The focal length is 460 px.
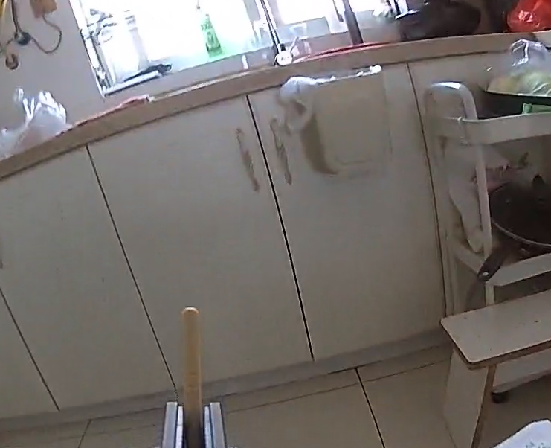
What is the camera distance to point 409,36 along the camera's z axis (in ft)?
4.387

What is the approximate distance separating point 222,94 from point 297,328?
581 millimetres

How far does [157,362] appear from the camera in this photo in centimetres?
111.9

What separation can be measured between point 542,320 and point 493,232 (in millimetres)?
217

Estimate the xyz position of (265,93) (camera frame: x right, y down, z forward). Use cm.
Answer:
(-1.5, -28.2, 96.5)

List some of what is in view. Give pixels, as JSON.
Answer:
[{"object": "single chopstick", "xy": [191, 373]}]

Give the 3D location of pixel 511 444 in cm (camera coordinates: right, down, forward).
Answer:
(21.4, 17.5, 32.7)

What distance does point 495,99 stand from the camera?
84.0cm

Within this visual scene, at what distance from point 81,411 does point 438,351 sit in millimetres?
1028

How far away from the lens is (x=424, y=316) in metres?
1.129

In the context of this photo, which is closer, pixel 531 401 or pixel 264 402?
pixel 531 401

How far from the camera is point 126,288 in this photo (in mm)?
1056

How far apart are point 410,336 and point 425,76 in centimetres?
64.5

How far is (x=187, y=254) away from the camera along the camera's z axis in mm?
1045

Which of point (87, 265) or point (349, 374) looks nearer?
point (87, 265)

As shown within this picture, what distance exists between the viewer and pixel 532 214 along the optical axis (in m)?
0.916

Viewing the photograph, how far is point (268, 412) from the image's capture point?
108.9cm
